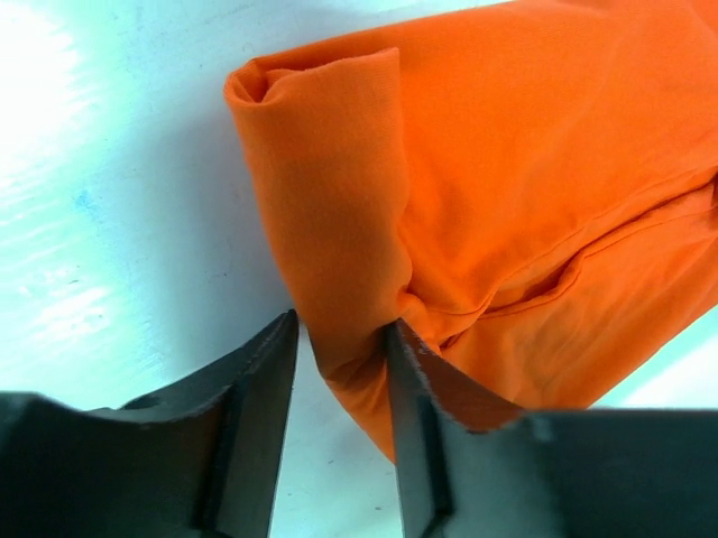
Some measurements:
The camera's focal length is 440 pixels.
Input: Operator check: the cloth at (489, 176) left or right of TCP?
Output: Right
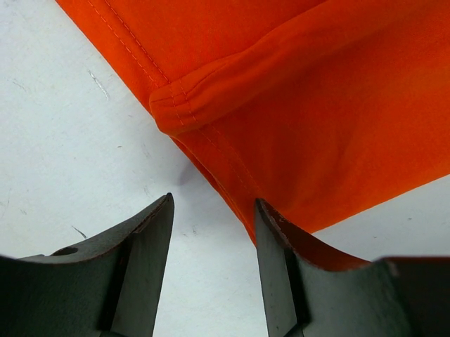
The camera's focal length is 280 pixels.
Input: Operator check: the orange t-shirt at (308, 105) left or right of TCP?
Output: Right
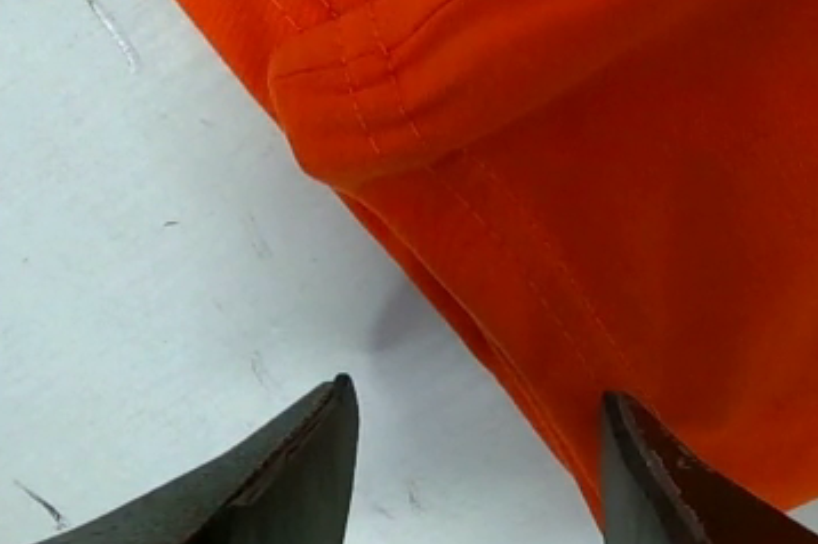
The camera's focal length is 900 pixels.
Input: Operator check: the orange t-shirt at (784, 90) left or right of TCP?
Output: Right
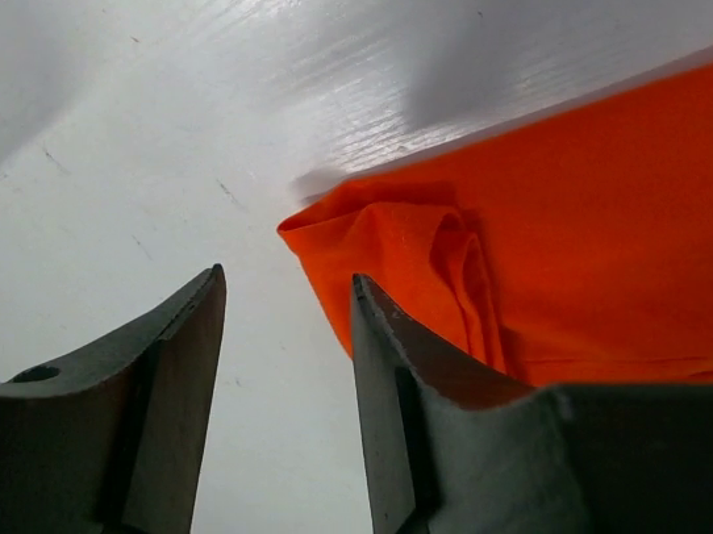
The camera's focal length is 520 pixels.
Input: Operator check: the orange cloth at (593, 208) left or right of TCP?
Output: Right
